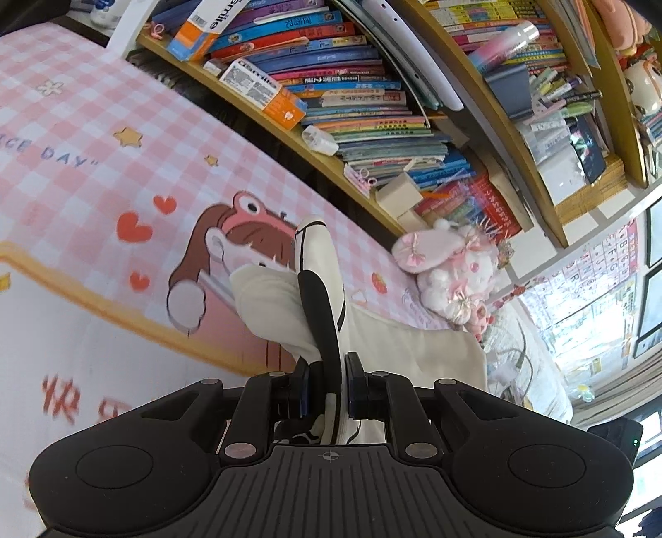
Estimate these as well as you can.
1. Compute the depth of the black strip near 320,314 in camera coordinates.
About 5.3 in from the camera.
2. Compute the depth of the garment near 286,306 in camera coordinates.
About 5.8 in from the camera.
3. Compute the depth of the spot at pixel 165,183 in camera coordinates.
About 10.4 in from the camera.
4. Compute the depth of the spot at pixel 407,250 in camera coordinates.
About 22.1 in from the camera.
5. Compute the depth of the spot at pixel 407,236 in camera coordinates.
About 22.3 in from the camera.
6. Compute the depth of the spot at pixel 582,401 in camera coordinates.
About 77.8 in from the camera.
